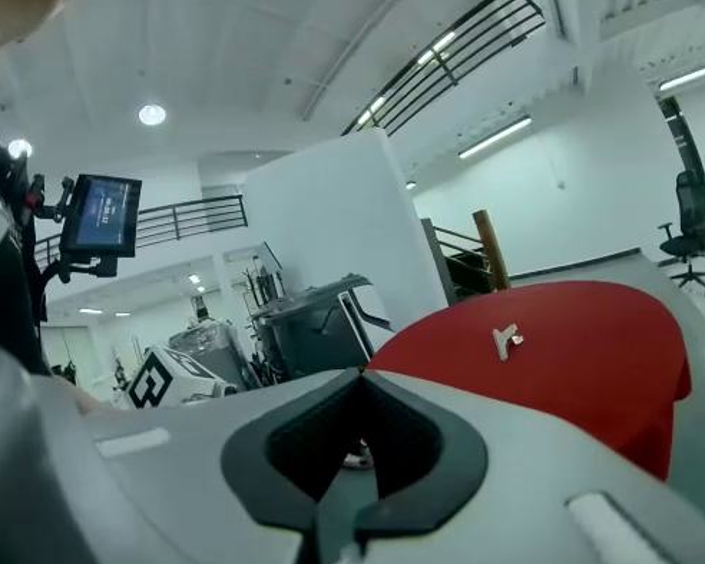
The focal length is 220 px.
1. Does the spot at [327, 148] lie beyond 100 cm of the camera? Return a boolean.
True
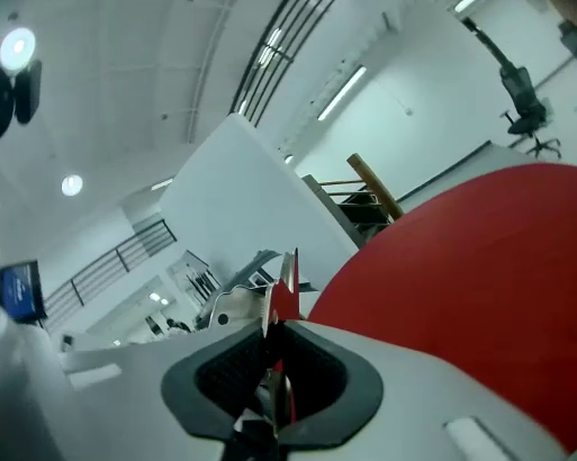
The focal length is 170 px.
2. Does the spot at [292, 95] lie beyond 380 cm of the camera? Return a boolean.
False
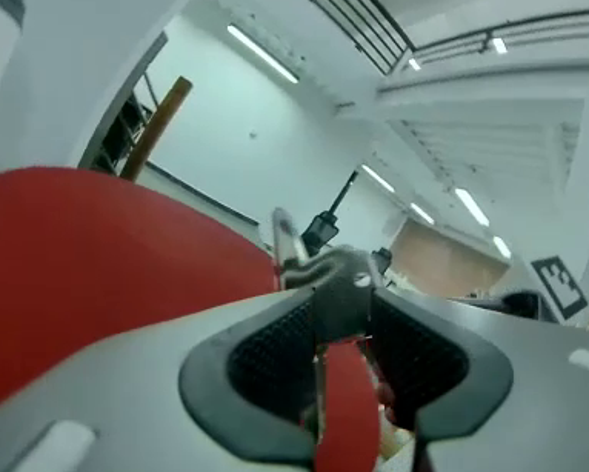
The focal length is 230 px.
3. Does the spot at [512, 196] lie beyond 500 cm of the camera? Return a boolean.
False
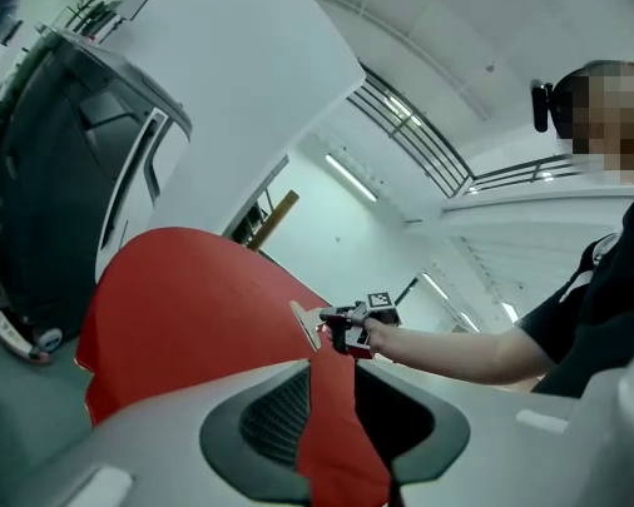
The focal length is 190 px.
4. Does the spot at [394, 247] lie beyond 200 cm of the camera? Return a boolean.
True
